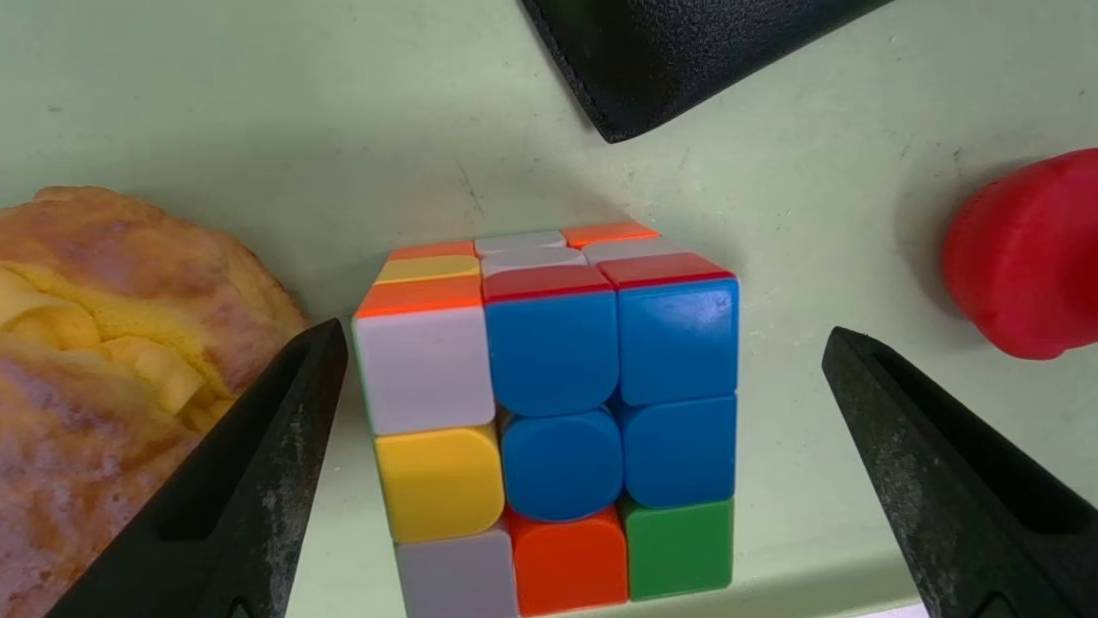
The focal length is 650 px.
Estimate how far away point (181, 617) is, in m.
0.064
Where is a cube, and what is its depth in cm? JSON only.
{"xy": [550, 424], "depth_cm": 9.7}
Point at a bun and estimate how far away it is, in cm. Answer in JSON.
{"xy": [45, 399], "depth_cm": 8.9}
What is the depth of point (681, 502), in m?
0.104
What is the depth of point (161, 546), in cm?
7.2
